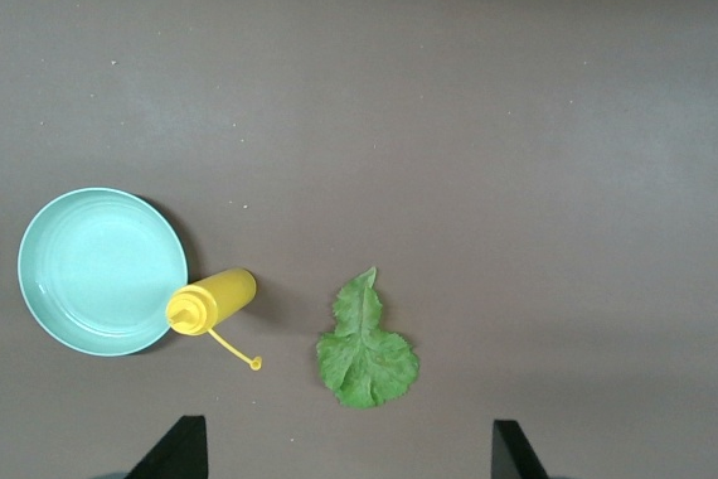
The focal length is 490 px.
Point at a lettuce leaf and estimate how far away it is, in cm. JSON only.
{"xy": [365, 354], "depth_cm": 58.6}
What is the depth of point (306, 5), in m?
0.552
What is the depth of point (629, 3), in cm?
54.9
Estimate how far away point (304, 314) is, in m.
0.592
